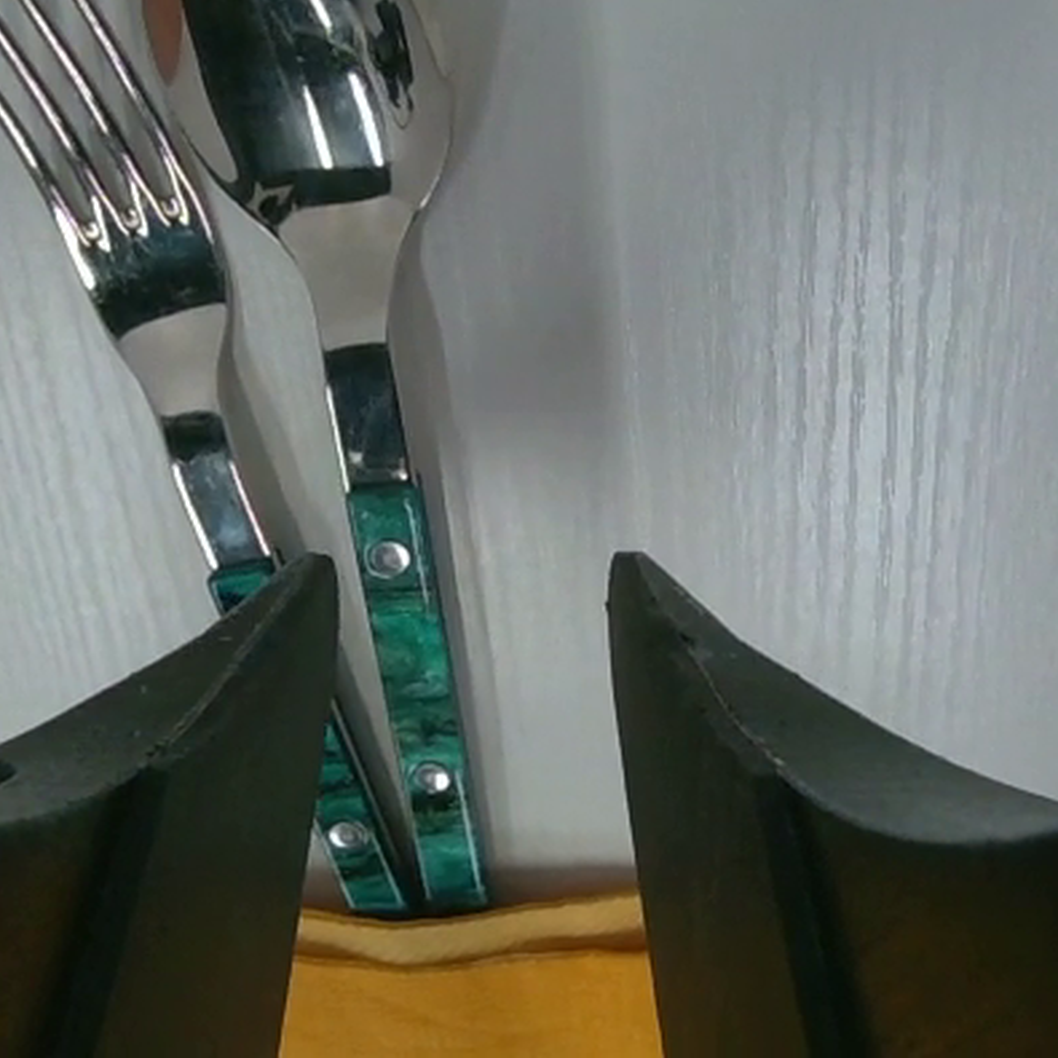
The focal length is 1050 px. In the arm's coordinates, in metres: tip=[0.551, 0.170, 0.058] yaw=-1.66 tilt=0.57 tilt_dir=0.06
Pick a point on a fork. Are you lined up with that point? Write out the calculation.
Fork: at (140, 247)
Going straight down, the gripper lands at: (487, 488)
Gap right in the image ≈ -0.055 m
Gap up in the image ≈ 0.040 m
Image right, in the arm's axes = (cos(yaw), sin(yaw)) = (cos(-1.66), sin(-1.66)) = (-0.089, -0.996)
Image up, in the arm's axes = (-sin(yaw), cos(yaw)) = (0.996, -0.089)
Move = gap right × image right + gap up × image up = -0.055 × (-0.089, -0.996) + 0.040 × (0.996, -0.089) = (0.045, 0.051) m
New position = tip + move = (0.551, 0.170) + (0.045, 0.051) = (0.596, 0.221) m
Length of the move = √(0.045² + 0.051²) = 0.068 m
Lined up (within 0.02 m)? 0.068 ≥ 0.02, so no
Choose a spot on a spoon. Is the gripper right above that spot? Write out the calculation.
Spoon: at (290, 25)
Going straight down, the gripper lands at: (487, 488)
Gap right in the image ≈ -0.024 m
Gap up in the image ≈ 0.072 m
Image right, in the arm's axes = (cos(yaw), sin(yaw)) = (cos(-1.66), sin(-1.66)) = (-0.089, -0.996)
Image up, in the arm's axes = (-sin(yaw), cos(yaw)) = (0.996, -0.089)
Move = gap right × image right + gap up × image up = -0.024 × (-0.089, -0.996) + 0.072 × (0.996, -0.089) = (0.074, 0.017) m
New position = tip + move = (0.551, 0.170) + (0.074, 0.017) = (0.625, 0.187) m
Length of the move = √(0.074² + 0.017²) = 0.076 m
Lined up (within 0.02 m)? 0.076 ≥ 0.02, so no
